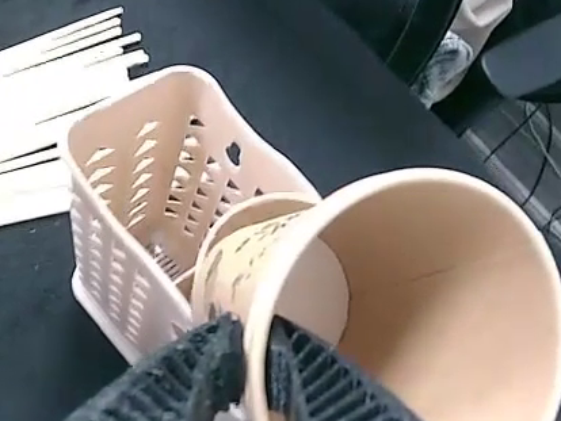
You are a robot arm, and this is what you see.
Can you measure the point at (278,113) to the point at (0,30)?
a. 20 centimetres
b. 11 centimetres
a. 20 centimetres
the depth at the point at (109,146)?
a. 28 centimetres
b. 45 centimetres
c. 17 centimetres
a. 28 centimetres
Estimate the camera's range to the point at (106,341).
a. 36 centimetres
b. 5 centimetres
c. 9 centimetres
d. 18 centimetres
a. 36 centimetres
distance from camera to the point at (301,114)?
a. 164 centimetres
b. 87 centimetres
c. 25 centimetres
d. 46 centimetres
d. 46 centimetres
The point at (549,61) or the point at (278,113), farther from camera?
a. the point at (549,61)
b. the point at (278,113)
a. the point at (549,61)
